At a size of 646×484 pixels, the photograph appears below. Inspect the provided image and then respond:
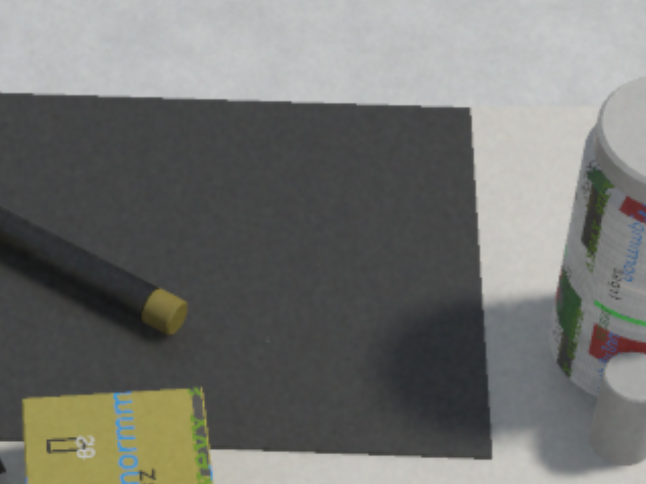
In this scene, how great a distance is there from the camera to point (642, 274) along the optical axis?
96.0cm

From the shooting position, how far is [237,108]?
1144 mm

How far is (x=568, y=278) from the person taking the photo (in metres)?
1.003

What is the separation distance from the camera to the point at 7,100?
1.140 meters

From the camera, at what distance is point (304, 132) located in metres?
1.135

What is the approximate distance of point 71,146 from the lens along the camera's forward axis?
3.675ft
